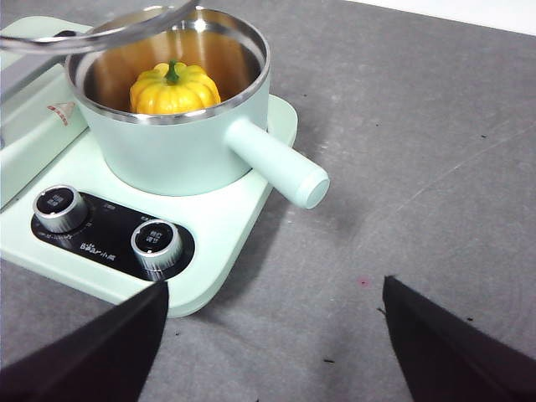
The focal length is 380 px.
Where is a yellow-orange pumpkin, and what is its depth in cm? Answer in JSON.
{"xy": [174, 88], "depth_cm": 33.0}
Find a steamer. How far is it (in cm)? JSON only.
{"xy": [180, 142], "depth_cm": 27.5}
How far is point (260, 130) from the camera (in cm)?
28.3
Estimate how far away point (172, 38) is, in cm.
35.6
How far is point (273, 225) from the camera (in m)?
0.375
